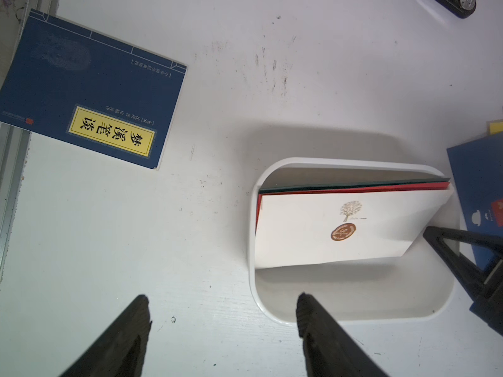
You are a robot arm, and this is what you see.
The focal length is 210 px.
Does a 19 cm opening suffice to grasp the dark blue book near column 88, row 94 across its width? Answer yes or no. Yes
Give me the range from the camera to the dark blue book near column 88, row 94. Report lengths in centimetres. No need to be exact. Around 25 cm
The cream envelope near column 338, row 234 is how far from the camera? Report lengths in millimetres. Around 241 mm
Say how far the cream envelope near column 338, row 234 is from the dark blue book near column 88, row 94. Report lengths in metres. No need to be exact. Around 0.33 m
